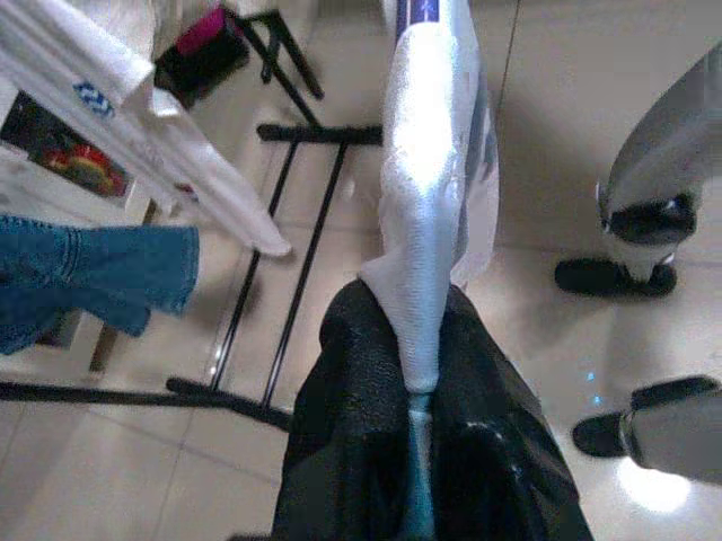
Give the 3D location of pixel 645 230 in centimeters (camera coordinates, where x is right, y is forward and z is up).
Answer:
(29.7, 47.9, 4.9)

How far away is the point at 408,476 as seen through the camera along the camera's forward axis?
64mm

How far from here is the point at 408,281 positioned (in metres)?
0.065

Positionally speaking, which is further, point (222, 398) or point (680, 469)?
point (222, 398)

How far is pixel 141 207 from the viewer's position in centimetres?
115.8

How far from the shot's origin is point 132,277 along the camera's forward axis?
0.484 m

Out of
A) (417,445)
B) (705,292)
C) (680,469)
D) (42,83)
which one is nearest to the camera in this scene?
(417,445)

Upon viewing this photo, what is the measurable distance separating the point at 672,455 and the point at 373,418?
1.514 feet

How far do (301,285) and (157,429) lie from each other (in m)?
0.446

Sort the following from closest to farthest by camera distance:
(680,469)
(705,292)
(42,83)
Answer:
(680,469) → (42,83) → (705,292)

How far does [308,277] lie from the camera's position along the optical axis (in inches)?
39.06

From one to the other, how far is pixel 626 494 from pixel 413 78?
82.0 centimetres

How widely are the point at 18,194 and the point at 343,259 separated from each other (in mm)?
638

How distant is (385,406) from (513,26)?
1173 millimetres

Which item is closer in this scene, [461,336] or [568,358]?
[461,336]

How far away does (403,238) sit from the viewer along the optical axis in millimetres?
66

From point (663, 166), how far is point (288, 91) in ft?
2.427

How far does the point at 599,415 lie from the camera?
725 mm

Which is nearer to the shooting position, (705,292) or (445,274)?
(445,274)

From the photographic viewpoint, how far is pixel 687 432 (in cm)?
37.7

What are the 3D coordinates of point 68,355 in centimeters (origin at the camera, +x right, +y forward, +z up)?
(-66.1, 100.8, -17.6)

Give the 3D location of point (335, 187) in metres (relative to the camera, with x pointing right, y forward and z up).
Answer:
(-0.068, 1.040, 0.202)

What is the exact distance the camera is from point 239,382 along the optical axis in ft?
3.209
